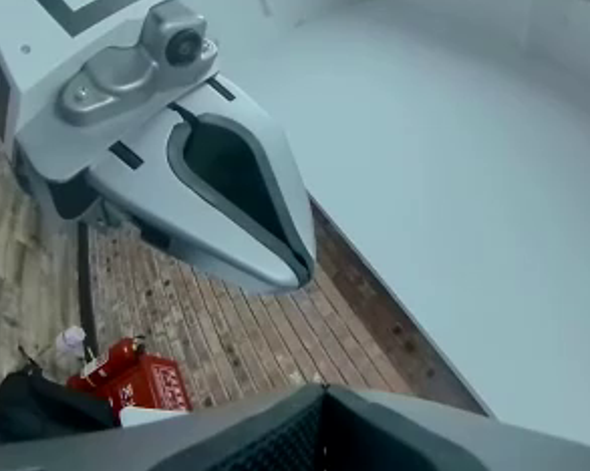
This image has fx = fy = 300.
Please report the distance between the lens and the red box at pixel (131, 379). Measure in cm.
Roughly 104.5 centimeters.
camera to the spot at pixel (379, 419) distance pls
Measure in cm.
The depth is 7.9 centimeters.
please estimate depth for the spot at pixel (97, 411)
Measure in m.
I'd say 0.885 meters.
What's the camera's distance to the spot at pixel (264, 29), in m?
Estimated at 2.248 meters.
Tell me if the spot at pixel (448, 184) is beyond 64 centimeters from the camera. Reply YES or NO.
YES
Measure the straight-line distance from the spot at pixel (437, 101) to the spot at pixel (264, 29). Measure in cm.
Best guess: 168.5 centimeters.
